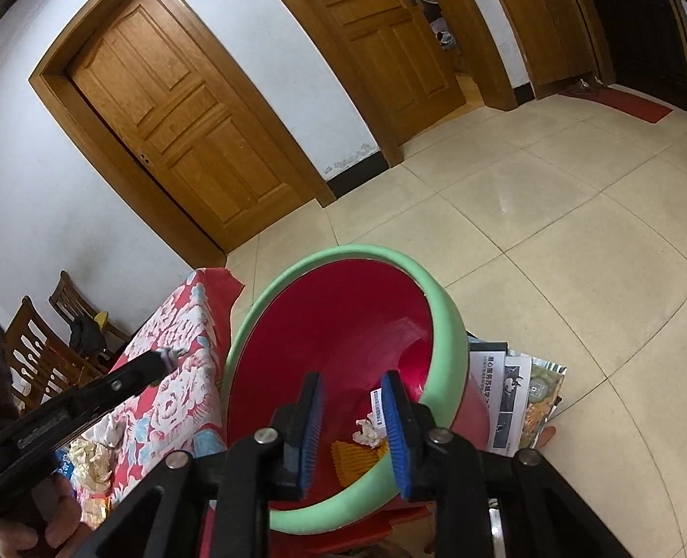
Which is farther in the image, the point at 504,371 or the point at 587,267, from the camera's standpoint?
the point at 587,267

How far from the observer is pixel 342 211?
154.6 centimetres

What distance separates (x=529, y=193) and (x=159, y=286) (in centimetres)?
215.5

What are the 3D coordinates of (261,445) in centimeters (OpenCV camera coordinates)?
(-2.3, 4.6, 7.2)

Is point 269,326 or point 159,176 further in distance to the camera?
point 159,176

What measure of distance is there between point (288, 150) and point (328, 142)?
217mm

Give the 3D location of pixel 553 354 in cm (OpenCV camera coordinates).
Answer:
(49.0, 16.5, 55.9)

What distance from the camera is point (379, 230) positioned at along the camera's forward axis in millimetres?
1256

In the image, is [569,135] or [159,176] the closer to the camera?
[569,135]

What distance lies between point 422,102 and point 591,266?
62.37 inches

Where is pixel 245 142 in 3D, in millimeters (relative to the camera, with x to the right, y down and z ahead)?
(-578, -814, 1584)

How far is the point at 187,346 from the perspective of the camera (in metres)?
0.295

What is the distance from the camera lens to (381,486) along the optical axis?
122 mm

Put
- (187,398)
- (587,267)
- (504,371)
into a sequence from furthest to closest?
1. (587,267)
2. (504,371)
3. (187,398)

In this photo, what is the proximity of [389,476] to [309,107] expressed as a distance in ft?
5.166

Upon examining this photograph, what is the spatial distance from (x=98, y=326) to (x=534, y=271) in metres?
2.390

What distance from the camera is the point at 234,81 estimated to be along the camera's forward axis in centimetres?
118.4

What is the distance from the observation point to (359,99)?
1.364 meters

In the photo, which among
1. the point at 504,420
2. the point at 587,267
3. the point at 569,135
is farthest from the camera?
the point at 569,135

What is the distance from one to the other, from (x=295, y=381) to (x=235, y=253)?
1805 millimetres

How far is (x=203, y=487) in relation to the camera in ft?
0.204

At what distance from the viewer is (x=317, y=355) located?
35.6cm

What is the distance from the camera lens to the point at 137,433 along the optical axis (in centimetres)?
24.5
